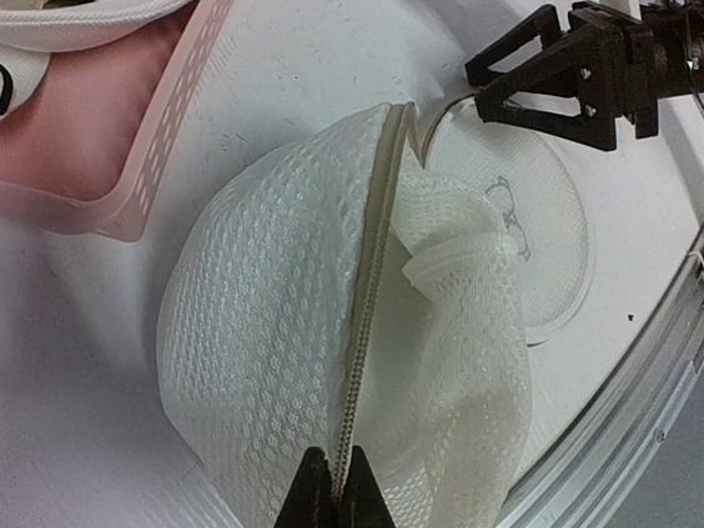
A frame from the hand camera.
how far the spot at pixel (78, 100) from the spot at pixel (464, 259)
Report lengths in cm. Approximately 20.5 centimetres.
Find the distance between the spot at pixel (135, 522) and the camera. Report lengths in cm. Approximately 15.9 centimetres.
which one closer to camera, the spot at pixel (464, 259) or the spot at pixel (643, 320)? The spot at pixel (464, 259).
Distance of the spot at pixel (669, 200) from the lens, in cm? Approximately 34.0 centimetres.
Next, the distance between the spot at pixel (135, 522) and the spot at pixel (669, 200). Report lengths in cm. Approximately 49.2 centimetres.
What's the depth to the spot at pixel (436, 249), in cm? Approximately 17.3 centimetres.
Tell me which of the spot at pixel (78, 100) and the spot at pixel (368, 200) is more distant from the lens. The spot at pixel (78, 100).
